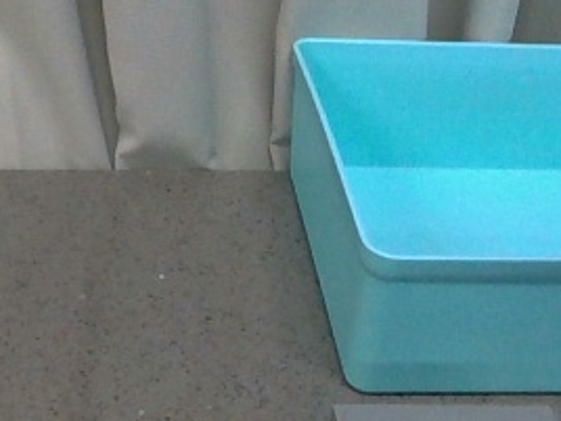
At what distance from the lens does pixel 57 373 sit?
441 mm

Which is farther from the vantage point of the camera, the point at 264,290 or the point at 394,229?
the point at 394,229

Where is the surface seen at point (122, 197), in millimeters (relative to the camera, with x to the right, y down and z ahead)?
(-113, -9, 585)

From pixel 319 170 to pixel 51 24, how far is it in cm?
20.1

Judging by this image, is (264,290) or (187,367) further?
(264,290)

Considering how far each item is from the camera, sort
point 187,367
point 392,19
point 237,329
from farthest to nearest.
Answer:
point 392,19 → point 237,329 → point 187,367

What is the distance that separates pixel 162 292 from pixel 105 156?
0.464 ft

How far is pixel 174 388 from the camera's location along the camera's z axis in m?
0.444

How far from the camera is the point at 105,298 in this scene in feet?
1.631

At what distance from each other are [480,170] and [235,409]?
0.312m

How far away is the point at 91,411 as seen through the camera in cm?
42.4

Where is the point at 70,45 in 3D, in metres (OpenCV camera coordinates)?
(-0.141, -0.111, 0.545)

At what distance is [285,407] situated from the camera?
1.455 feet

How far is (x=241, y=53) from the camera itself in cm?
59.4

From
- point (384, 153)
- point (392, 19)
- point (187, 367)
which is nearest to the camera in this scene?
point (187, 367)

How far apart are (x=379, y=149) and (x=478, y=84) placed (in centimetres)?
8.2

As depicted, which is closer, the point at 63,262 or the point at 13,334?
the point at 13,334

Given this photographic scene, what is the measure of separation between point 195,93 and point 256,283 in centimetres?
14.5

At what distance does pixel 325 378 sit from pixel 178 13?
24.7 centimetres

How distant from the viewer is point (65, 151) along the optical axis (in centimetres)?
59.8

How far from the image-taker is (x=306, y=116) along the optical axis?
0.540 metres

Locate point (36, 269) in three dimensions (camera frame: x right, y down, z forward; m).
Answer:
(-0.153, 0.037, 0.512)

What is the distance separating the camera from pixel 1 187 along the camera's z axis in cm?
57.9
